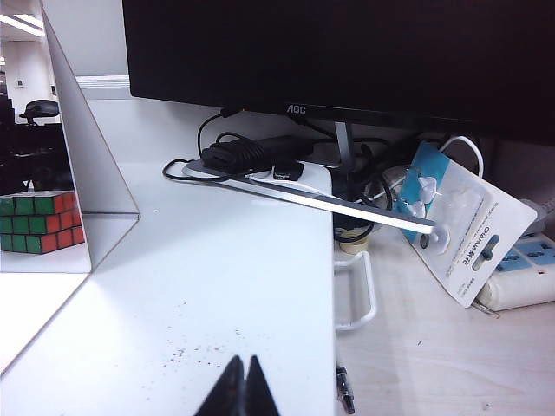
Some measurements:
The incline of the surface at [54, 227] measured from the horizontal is 81°.
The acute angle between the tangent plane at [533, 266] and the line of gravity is 86°.
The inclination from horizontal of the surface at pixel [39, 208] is 71°.
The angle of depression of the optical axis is 27°.
